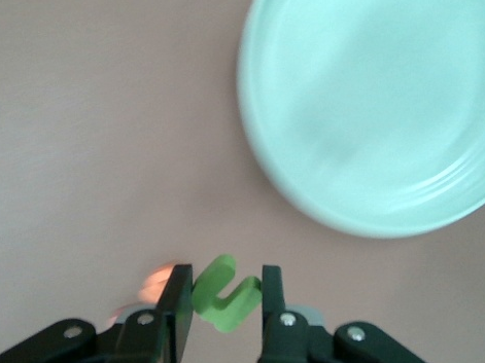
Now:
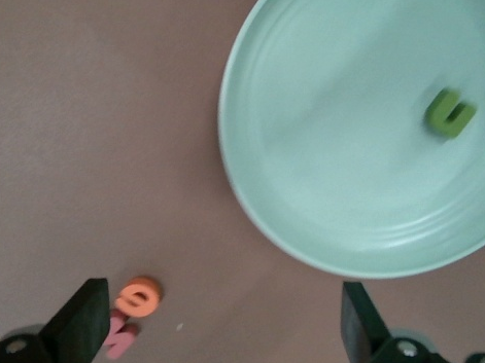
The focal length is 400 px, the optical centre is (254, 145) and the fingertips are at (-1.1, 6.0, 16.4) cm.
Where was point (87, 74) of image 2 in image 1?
[109, 56]
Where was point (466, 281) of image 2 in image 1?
[484, 233]
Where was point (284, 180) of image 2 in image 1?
[309, 148]
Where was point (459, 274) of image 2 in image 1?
[477, 227]
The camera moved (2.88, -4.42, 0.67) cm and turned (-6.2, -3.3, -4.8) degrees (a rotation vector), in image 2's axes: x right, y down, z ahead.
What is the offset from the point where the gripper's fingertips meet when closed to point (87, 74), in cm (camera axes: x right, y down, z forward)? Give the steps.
Same point in image 1: (109, 56)
Lens distortion: small
Without the rotation = (109, 56) rotated by (6.2, 3.3, 4.8) degrees = (140, 0)
Disparity in y = 0 - 74 = -74 px
Pixels from centre = 0 - 145 = -145 px
Depth = (focal length * move down - pixels from centre * move ahead) / disparity = (400 * (-4.42) - (-145) * 0.67) / (-74) = (-1768 - (-97.15)) / (-74) = -1670.85 / (-74) = 22.6 cm
Right of the camera ~ -9.6 cm
Down from the camera ~ -4.1 cm
Offset = (right, down, depth) - fingertips = (-9.6, -4.1, 22.6) - (-1.1, 6.0, 16.4) = (-8.5, -10.1, 6.2) cm
Would closing now pinch that exact spot? no
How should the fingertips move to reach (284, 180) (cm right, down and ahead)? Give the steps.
Same point in image 1: (309, 148)
Lens distortion: small
Without the rotation = (309, 148) rotated by (6.2, 3.3, 4.8) degrees = (334, 110)
Disparity in y = 110 - 180 = -70 px
Pixels from centre = 110 - 145 = -35 px
Depth = (focal length * move down - pixels from centre * move ahead) / disparity = (400 * (-4.42) - (-35) * 0.67) / (-70) = (-1768 - (-23.45)) / (-70) = -1744.55 / (-70) = 24.9 cm
Right of the camera = (x - centre x) * depth / focal length = (284 - 254) * 24.9 / 400 = 1.9 cm
Down from the camera = (y - centre y) * depth / focal length = (180 - 145) * 24.9 / 400 = 2.2 cm
Offset = (right, down, depth) - fingertips = (1.9, 2.2, 24.9) - (-1.1, 6.0, 16.4) = (3.0, -3.8, 8.5) cm
Would closing now pinch that exact spot? no
